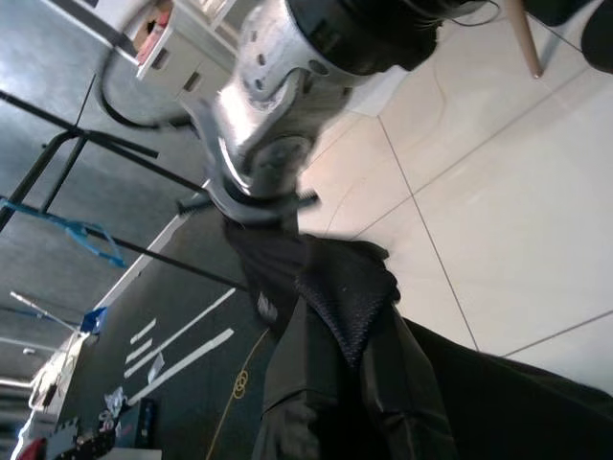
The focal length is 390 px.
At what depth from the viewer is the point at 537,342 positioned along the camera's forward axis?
775 mm

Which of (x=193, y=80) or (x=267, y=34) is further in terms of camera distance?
(x=193, y=80)

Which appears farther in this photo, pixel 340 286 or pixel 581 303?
pixel 581 303

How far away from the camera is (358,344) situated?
0.069m

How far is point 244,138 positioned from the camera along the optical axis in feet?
0.708

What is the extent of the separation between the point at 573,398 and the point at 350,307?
74 mm

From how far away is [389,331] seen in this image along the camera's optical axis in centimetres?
7.1

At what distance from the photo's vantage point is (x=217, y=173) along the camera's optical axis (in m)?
0.247

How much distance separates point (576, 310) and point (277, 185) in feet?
2.510

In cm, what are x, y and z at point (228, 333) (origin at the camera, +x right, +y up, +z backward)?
(-32.7, -41.9, -155.3)

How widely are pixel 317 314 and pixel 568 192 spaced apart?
97.2 centimetres

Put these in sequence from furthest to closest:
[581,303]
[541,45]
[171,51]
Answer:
[171,51] > [541,45] > [581,303]

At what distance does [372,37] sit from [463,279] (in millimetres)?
867

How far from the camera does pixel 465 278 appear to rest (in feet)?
3.060

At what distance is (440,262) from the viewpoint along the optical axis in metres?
1.003

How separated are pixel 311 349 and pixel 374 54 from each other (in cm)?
14.8

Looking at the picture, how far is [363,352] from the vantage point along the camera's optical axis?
0.068m

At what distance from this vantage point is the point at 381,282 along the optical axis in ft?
0.263

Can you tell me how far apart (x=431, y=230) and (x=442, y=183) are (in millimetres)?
147

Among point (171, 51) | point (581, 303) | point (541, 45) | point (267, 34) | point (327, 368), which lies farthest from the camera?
point (171, 51)

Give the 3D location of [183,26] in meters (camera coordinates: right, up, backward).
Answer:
(-0.481, 0.771, -1.467)

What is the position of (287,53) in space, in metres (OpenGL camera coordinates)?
(-0.010, 0.080, -0.175)

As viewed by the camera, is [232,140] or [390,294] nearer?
[390,294]
